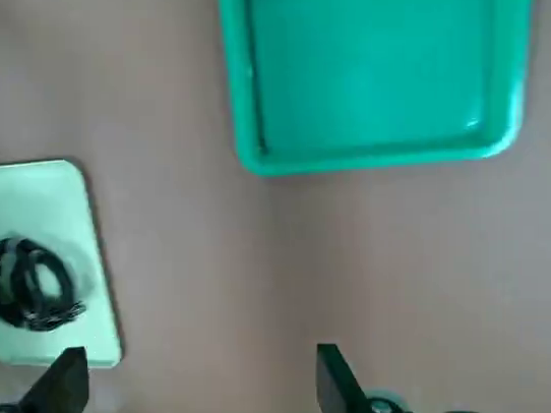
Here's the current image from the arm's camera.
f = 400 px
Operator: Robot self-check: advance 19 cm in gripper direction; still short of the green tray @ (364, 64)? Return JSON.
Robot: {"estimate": true}
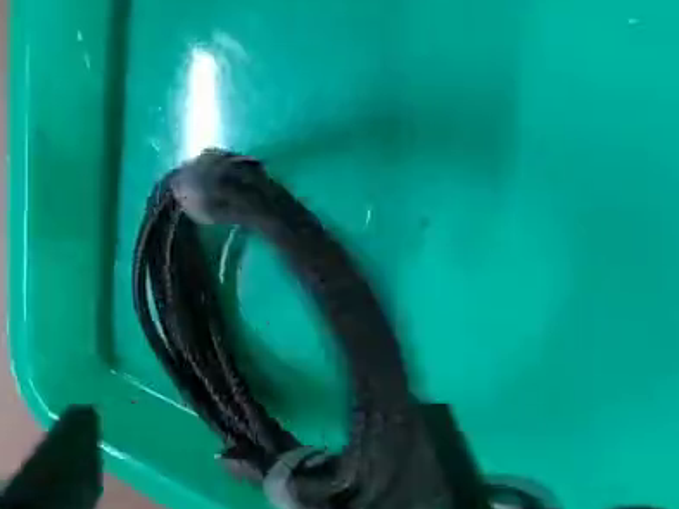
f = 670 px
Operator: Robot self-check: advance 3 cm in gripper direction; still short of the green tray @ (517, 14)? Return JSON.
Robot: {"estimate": true}
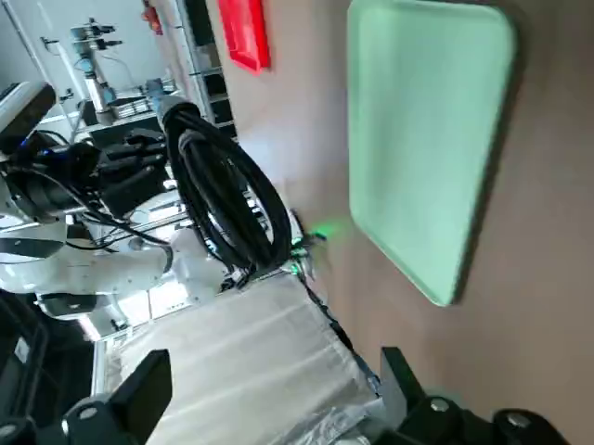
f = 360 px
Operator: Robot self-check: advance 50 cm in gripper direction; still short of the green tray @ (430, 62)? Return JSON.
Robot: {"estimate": false}
